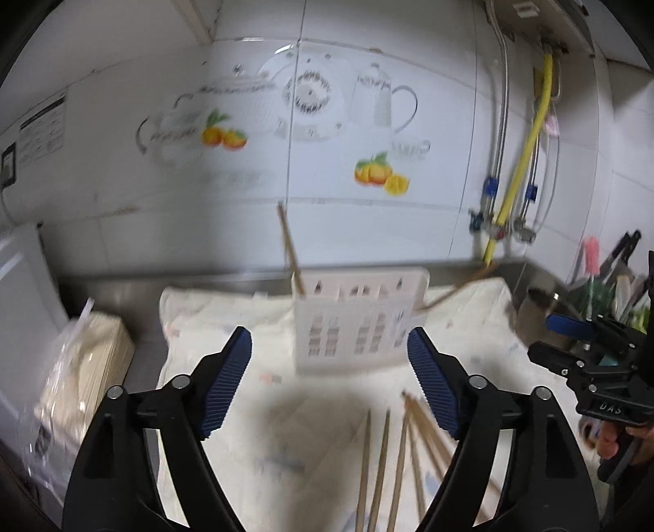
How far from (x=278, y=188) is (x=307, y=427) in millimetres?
326

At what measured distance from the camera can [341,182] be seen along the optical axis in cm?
36.4

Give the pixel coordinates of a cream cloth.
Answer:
(229, 327)

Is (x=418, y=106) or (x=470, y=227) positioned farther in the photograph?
(x=470, y=227)

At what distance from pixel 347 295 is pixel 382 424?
0.187 metres

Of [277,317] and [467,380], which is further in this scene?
[277,317]

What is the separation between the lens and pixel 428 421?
27.0cm

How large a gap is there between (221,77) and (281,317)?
0.369 metres

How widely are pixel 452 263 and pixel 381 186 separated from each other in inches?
9.13

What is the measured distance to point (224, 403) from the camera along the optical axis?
0.077 m

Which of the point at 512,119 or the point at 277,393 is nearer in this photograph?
the point at 277,393

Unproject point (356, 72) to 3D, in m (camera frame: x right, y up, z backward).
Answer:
(0.040, 0.279, -0.288)

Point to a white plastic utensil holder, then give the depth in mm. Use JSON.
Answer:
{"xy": [351, 327], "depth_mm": 305}

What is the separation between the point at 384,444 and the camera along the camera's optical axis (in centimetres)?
24.6

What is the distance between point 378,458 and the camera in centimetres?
23.0

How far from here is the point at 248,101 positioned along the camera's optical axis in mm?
276

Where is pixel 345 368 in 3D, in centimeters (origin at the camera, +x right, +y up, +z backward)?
(2.3, -15.1, -34.3)

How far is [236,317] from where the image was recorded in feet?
1.186

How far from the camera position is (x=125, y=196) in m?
0.280
